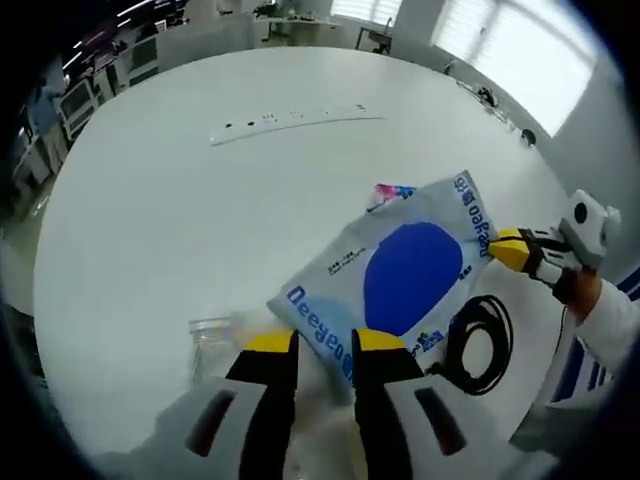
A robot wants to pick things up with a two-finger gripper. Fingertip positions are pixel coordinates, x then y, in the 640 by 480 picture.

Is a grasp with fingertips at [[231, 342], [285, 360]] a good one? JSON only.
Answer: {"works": false, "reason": "finger_hits_object"}

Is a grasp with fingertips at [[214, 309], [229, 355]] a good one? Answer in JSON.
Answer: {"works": true}

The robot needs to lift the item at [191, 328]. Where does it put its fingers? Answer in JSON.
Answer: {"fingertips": [[218, 309], [223, 357]]}

